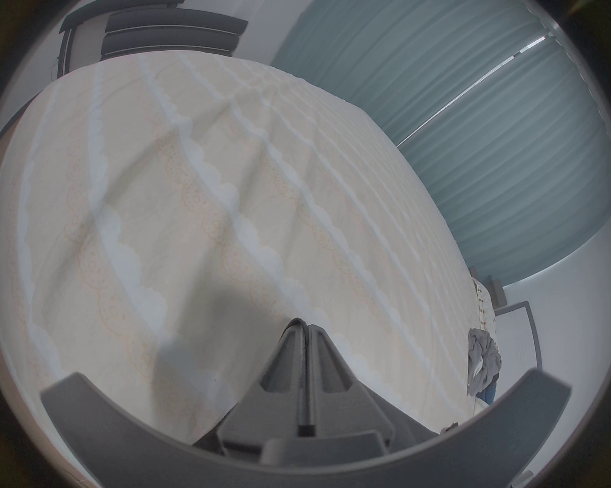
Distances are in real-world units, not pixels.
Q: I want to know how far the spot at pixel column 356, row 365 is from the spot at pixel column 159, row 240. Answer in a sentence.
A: The distance is about 17cm.
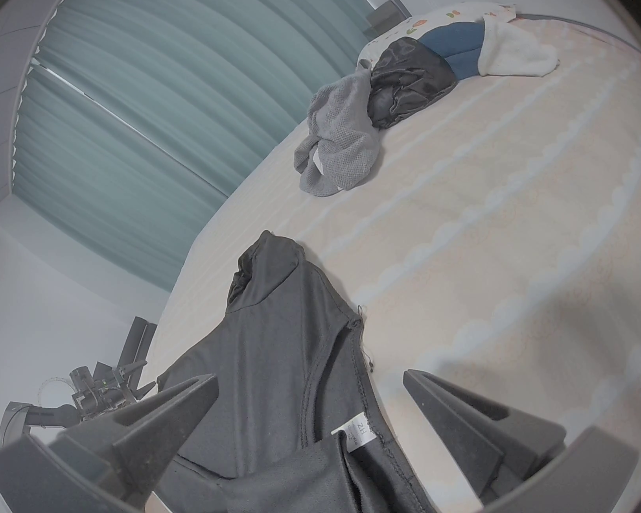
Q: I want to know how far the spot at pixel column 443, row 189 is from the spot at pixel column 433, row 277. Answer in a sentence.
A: The distance is about 10cm.
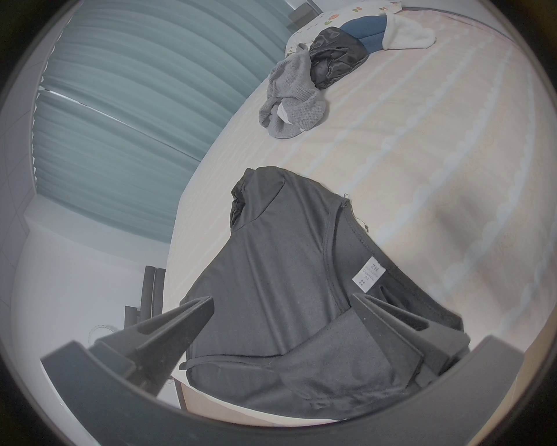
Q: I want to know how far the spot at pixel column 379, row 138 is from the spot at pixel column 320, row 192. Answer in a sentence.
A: The distance is about 12cm.
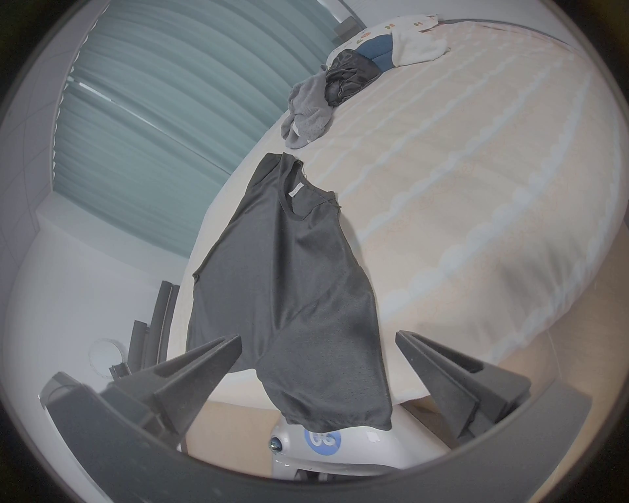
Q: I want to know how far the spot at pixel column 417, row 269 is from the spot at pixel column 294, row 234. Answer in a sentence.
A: The distance is about 17cm.
